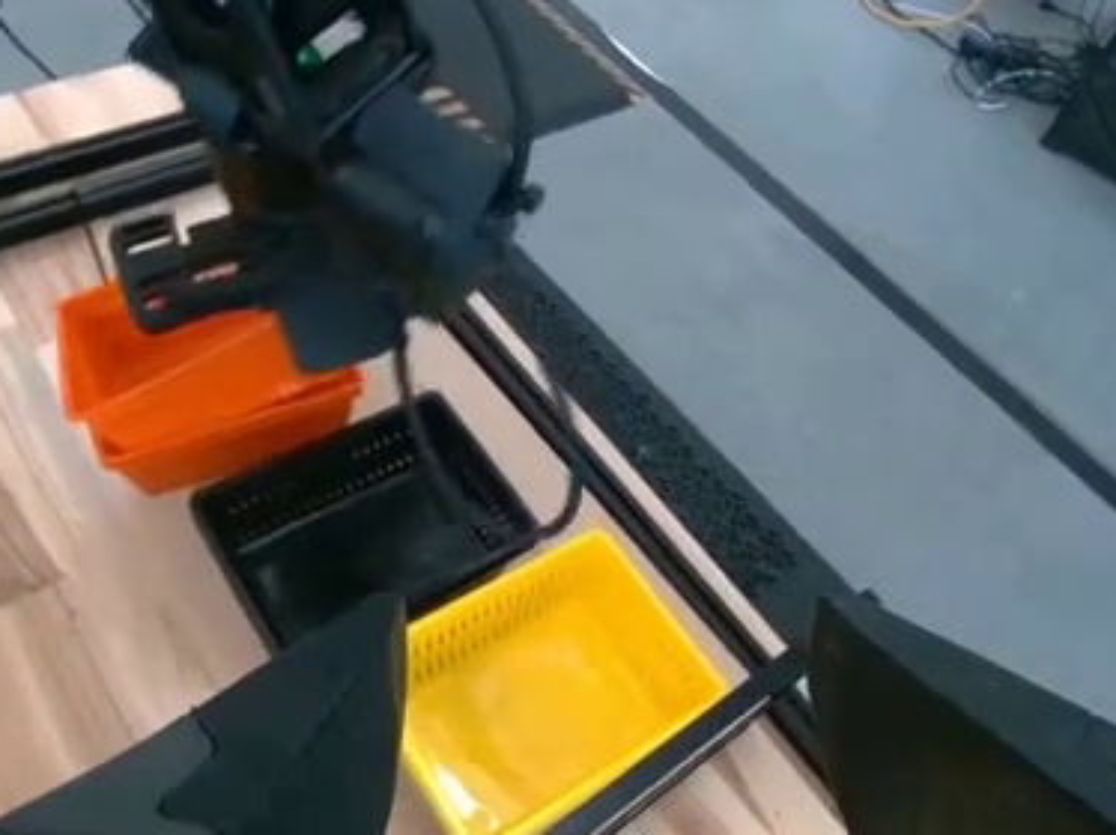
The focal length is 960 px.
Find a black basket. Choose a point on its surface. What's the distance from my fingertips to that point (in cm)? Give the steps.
Where the fingertips would meet: at (618, 634), depth: about 10.9 cm
Black basket: at (335, 529), depth: about 58.5 cm
Ahead = object depth - fingertip depth = 58.5 - 10.9 = 47.6 cm
Right of the fingertips: about -12.6 cm
Down from the fingertips: about 1.7 cm
Distance = sqrt(ahead^2 + right^2 + down^2) = sqrt(47.6^2 + (-12.6)^2 + 1.7^2) = 49.3 cm
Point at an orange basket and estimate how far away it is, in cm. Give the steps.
Pixel: (162, 404)
Opposite edges: (61, 354), (284, 399)
Apparent span = sqrt((284 - 61)^2 + (399 - 354)^2) = 227 px
Actual span: about 13.1 cm
Distance from the camera = focal length * actual span / apparent span = 960 * 13.1 / 227 = 55.4 cm
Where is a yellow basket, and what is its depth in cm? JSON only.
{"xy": [559, 669], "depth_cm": 54.4}
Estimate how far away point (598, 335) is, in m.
1.158
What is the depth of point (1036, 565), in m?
1.819
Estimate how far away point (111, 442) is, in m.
0.522
